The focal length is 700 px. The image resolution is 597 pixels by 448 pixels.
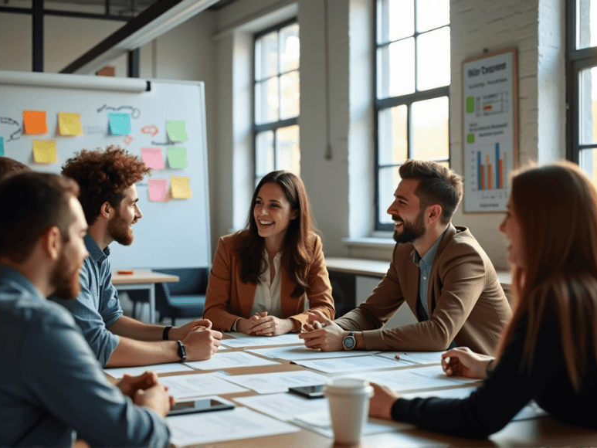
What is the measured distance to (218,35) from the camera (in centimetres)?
739

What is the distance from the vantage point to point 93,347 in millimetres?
1836

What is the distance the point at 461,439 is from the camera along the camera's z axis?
1254 millimetres

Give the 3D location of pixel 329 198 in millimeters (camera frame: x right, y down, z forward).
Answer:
(256, -215, 5810)

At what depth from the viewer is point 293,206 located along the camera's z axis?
2936 millimetres

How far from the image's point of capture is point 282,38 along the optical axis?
22.4ft

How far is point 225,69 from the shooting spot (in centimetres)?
731

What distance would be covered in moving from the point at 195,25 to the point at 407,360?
6.14 m

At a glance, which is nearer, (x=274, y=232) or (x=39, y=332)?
(x=39, y=332)

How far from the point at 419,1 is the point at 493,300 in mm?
3423

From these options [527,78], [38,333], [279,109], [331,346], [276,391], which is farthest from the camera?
[279,109]

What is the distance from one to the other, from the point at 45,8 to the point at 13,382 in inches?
257

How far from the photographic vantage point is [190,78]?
24.1 ft

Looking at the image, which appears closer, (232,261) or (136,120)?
(232,261)

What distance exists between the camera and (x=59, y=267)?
119cm

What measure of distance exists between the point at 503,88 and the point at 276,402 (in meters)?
3.17

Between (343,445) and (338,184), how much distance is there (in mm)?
4549

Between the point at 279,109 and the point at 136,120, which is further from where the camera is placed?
the point at 279,109

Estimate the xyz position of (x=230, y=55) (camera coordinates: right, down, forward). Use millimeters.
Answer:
(-705, -1750, 7218)

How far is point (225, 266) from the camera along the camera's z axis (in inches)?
110

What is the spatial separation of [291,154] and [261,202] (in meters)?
3.88

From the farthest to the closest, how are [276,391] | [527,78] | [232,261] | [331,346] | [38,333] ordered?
1. [527,78]
2. [232,261]
3. [331,346]
4. [276,391]
5. [38,333]

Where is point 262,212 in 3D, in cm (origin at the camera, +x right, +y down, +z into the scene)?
(-15, -5, 284)
